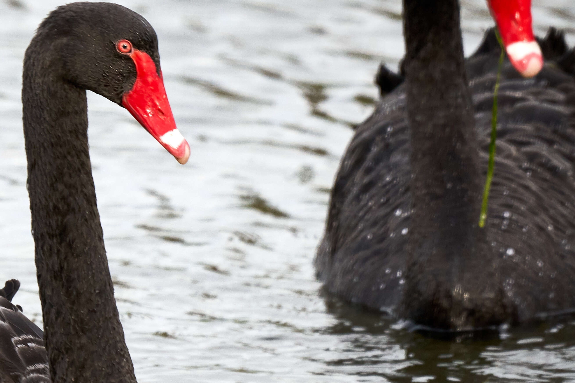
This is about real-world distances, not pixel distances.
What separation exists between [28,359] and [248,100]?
10.2 meters

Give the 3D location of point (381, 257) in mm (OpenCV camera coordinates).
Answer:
(417, 293, 19060)

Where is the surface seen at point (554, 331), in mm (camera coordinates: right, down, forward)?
(1139, 599, 18434)

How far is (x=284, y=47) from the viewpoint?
2595 cm

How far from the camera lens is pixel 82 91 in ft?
41.5

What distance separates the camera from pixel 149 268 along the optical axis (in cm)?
1938

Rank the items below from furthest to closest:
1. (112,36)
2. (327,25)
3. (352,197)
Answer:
(327,25), (352,197), (112,36)

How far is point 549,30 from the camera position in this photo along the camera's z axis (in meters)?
21.4

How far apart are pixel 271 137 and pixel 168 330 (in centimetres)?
535

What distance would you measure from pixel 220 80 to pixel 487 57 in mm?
4132

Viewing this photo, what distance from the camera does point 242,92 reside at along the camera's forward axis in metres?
24.4

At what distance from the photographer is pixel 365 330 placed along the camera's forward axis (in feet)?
60.3

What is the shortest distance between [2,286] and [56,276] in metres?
5.04

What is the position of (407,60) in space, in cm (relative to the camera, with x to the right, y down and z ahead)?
(53, -58, 1916)

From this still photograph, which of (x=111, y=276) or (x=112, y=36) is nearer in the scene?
(x=112, y=36)

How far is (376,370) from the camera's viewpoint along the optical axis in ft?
56.9

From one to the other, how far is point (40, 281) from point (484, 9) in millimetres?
14933

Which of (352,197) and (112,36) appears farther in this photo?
(352,197)

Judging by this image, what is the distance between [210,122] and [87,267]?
10.6m

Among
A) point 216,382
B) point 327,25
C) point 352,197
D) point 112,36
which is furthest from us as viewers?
point 327,25

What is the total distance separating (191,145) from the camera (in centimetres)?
2329

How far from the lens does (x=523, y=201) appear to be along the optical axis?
19.2 meters

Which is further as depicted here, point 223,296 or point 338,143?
point 338,143
